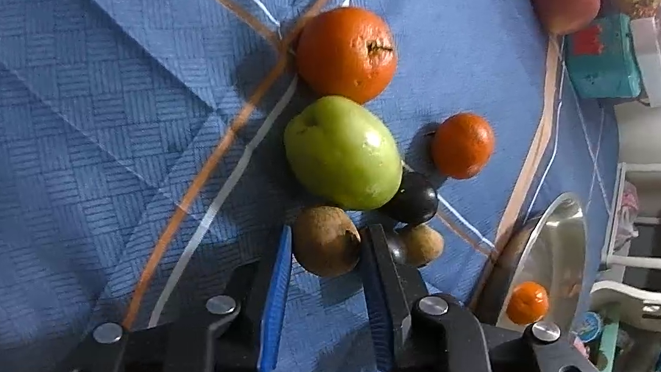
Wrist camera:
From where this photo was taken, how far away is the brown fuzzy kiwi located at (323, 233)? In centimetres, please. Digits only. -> 12.5
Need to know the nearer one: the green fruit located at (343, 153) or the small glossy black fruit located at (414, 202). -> green fruit
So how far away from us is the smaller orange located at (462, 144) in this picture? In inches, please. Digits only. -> 7.1
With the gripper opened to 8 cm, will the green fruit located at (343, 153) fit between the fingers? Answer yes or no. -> Yes
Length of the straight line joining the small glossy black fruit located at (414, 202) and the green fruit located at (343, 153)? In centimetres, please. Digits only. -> 5.9
